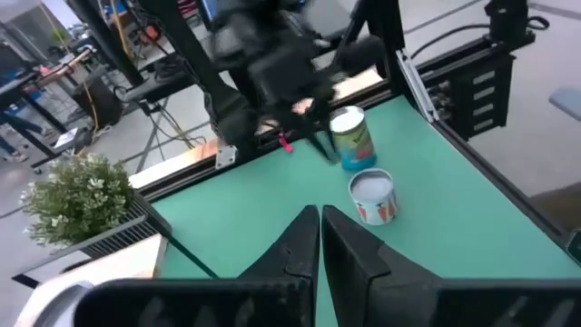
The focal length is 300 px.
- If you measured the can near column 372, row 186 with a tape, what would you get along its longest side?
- 8.2 cm
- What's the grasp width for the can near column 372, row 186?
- 5.8 cm
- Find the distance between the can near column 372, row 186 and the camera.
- 42.4 cm
